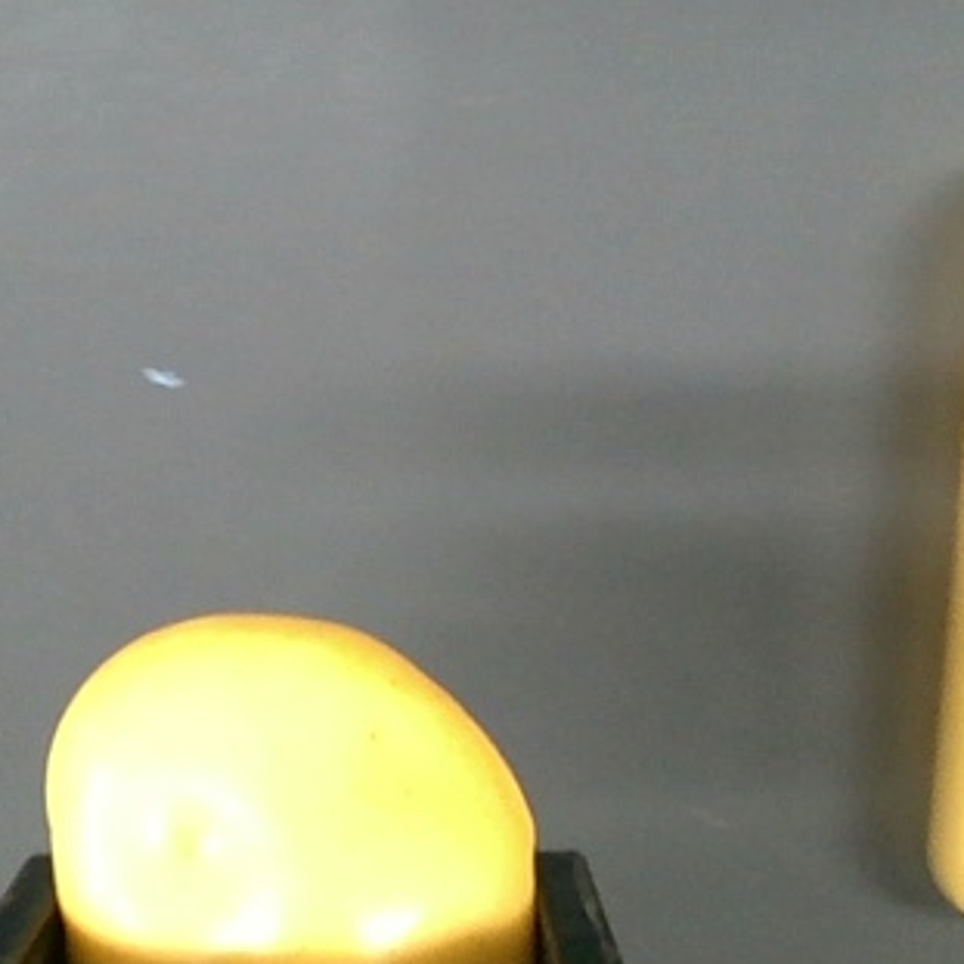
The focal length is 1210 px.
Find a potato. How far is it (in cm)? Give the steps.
Pixel: (286, 807)
Edges: (67, 945), (534, 913)
Apparent size = √((534 - 67)² + (945 - 913)²) = 468 px
Actual size ≈ 5.5 cm
Depth = focal length · actual size / apparent size = 1210 · 5.5 / 468 = 14.2 cm
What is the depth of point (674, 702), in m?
0.408
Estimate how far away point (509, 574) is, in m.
0.397
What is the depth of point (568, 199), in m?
0.363
